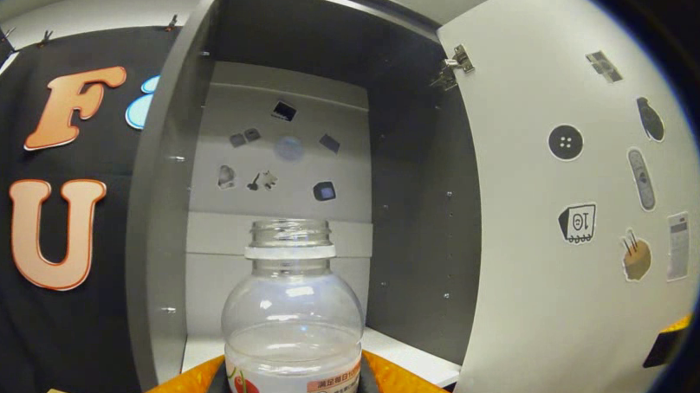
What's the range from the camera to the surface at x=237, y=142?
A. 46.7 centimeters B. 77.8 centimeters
A
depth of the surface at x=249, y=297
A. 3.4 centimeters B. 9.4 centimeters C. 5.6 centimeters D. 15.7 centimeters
B
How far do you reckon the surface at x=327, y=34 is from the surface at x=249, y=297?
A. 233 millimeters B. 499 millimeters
B
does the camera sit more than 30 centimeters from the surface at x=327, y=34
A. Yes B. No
A
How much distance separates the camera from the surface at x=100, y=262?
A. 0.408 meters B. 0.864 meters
A
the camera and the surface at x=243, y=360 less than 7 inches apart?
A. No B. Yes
B
